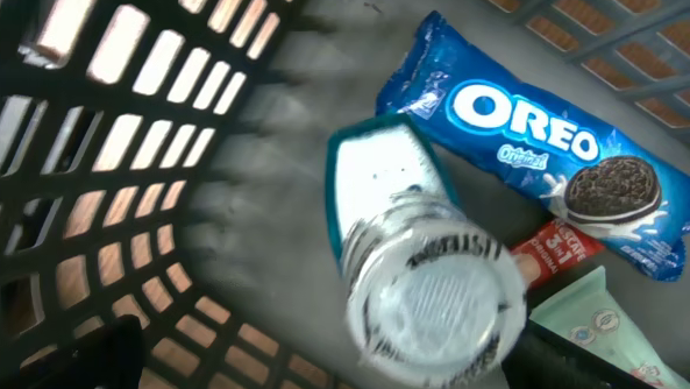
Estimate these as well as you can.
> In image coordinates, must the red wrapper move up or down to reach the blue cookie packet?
up
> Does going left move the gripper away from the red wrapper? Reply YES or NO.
YES.
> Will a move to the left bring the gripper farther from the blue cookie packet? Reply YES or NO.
YES.
